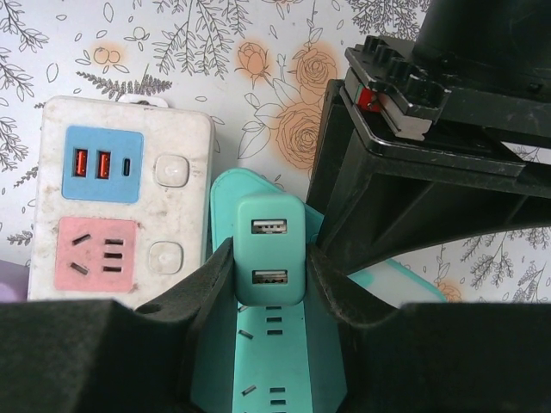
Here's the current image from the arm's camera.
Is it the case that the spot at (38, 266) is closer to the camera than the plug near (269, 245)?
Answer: no
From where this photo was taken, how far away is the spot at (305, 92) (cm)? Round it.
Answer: Roughly 21 cm.
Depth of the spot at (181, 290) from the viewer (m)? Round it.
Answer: Around 0.09 m.
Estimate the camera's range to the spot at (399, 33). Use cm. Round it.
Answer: It's roughly 22 cm from the lens.
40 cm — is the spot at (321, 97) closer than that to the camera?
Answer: yes
